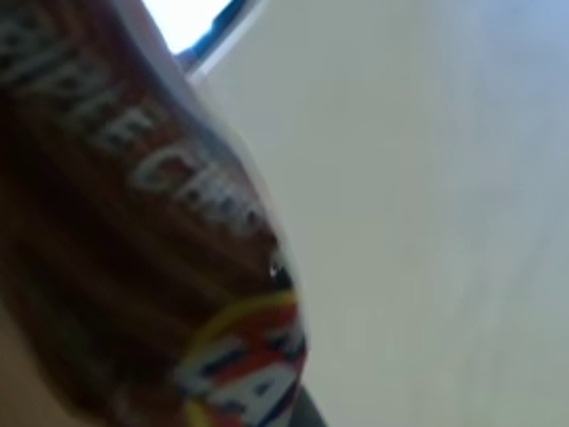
Operator: With the surface at (284, 60) as zero, what's the depth of the surface at (527, 263)? Reply in plain English.
Robot: Compared with the surface at (284, 60), the surface at (527, 263) is farther from the lens by 48 millimetres.
Operator: Estimate the distance from the camera to the surface at (531, 373). Reply in plain English.
Robot: Looking through the camera, the surface at (531, 373) is about 343 millimetres away.
Operator: depth from camera for the surface at (421, 206)
Reply in plain English.
Robot: The camera is separated from the surface at (421, 206) by 272 millimetres.
Operator: What's the straight distance from the surface at (531, 373) over to the surface at (527, 263)? Reply in plain English.
Robot: The surface at (531, 373) and the surface at (527, 263) sit about 86 millimetres from each other.
Operator: Depth to the surface at (441, 11), please. Reply in plain English.
Robot: Relative to the camera, the surface at (441, 11) sits at a depth of 206 millimetres.
Operator: Depth reading at the surface at (519, 250)? Reply in plain English.
Robot: The distance from the camera to the surface at (519, 250) is 277 millimetres.
Operator: What distance is the surface at (356, 254) from the camera at? Reply in plain English.
Robot: The camera sees the surface at (356, 254) at a depth of 307 millimetres.
